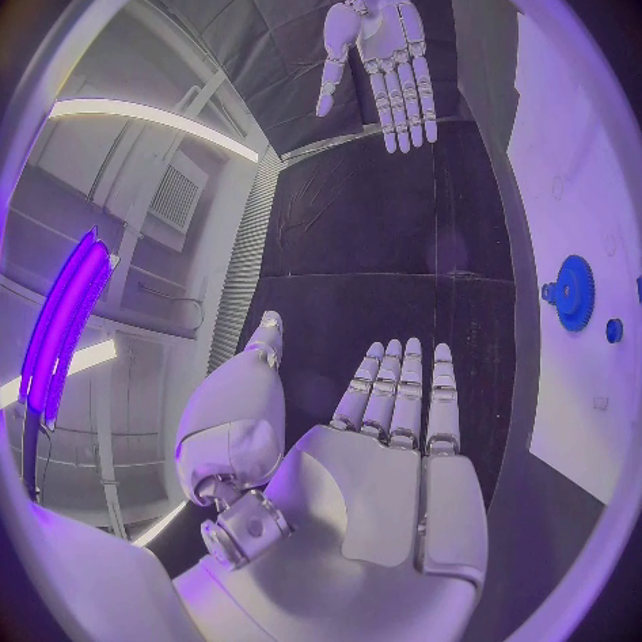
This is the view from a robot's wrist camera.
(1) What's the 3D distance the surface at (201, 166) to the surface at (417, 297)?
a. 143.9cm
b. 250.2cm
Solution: b
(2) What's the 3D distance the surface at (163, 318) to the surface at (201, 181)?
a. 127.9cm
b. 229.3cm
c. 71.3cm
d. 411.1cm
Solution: a
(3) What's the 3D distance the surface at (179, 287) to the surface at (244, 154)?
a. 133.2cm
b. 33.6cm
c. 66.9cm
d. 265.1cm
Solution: a
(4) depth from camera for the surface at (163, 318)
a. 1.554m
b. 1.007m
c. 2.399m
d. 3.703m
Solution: a
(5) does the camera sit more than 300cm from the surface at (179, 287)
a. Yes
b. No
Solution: b
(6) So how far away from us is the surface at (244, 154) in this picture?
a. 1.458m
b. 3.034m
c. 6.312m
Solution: a
